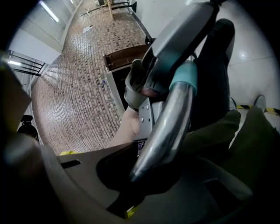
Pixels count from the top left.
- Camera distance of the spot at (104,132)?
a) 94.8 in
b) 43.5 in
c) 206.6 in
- b
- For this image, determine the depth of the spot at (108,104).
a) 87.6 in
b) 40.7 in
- b
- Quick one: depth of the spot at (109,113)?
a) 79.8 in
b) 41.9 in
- b
